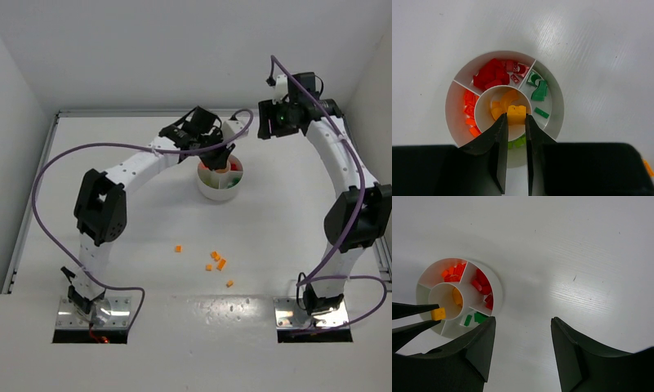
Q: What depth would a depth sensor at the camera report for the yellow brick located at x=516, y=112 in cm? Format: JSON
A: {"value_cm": 13.7}
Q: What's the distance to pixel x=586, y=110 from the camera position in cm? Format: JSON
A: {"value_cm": 29.1}
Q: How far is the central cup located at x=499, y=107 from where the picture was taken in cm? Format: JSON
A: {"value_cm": 20.8}
